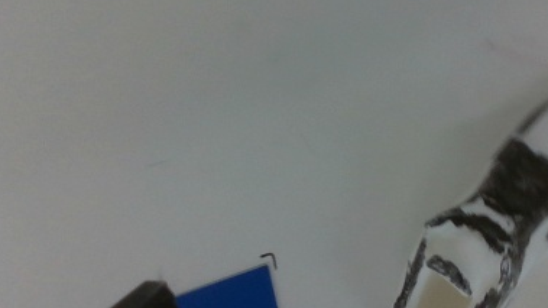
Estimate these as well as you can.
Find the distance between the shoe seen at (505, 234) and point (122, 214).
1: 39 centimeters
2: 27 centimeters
2: 27 centimeters
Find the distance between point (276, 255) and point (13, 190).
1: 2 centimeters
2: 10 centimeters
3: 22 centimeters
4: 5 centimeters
3: 22 centimeters
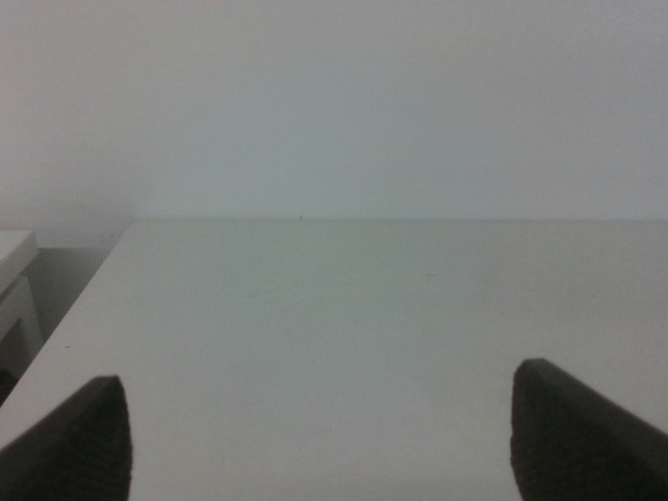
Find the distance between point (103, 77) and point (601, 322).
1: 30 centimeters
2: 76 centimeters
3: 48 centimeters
3: 48 centimeters
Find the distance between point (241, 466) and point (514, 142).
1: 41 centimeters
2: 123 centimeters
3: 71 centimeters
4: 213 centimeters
1: 41 centimeters
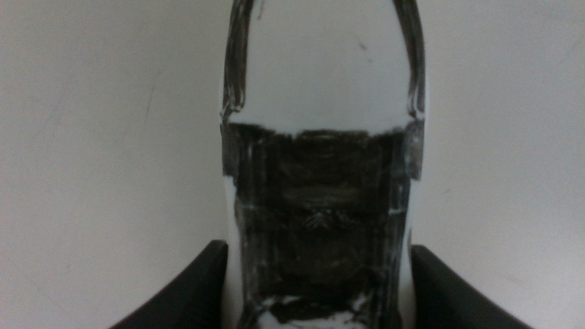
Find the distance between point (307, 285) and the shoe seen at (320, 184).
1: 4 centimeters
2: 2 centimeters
2: 2 centimeters
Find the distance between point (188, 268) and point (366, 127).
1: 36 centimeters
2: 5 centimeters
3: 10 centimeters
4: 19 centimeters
2: 5 centimeters
